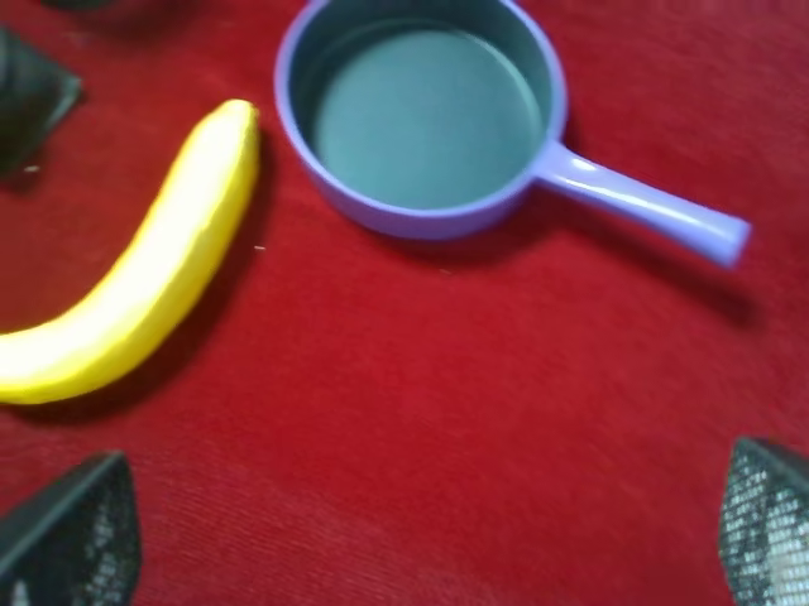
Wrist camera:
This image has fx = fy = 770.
Please report the distance between the fingertips and the banana at <139, 291>. Tell me briefly.
Answer: About 26.6 cm straight-line.
